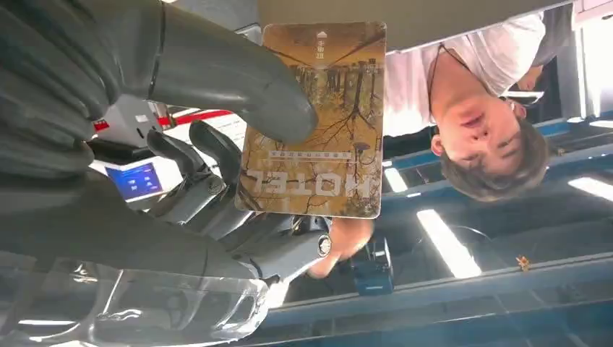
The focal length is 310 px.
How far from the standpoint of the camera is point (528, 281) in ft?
7.802

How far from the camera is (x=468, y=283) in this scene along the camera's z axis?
2409 mm

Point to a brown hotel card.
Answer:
(316, 137)

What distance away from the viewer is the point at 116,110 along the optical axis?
1223mm

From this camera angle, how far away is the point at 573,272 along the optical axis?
235.4 centimetres

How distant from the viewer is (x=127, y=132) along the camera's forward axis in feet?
4.075

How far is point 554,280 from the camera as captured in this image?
2374 mm

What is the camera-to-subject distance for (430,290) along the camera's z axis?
7.978ft
